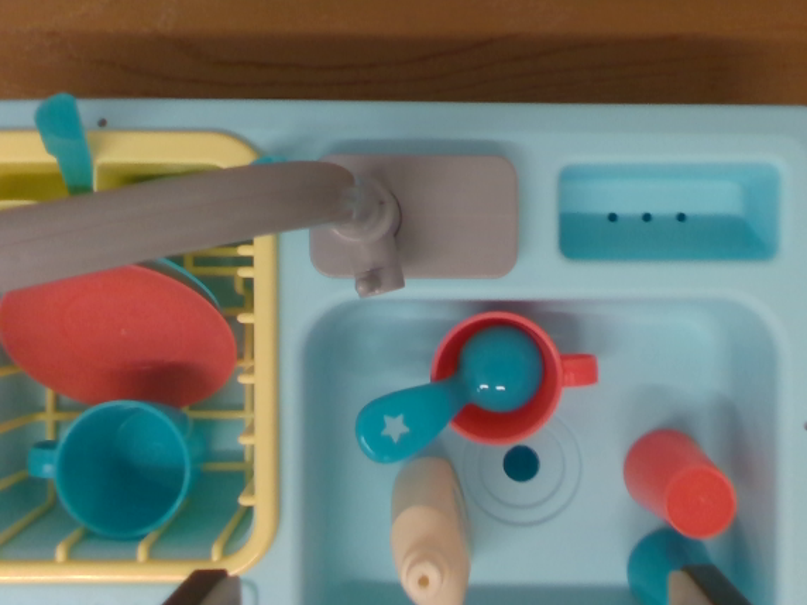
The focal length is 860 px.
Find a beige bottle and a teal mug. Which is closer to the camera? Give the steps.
Beige bottle: pixel (428, 526), depth: about 34.2 cm
Teal mug: pixel (120, 467), depth: about 40.9 cm
Depths: 34.2 < 40.9
Closer: beige bottle
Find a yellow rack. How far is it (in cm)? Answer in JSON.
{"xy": [263, 367], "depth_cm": 35.4}
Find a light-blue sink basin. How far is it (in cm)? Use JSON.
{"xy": [732, 356], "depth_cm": 40.8}
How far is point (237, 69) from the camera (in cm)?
46.2
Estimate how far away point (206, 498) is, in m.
0.409
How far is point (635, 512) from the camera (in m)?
0.424
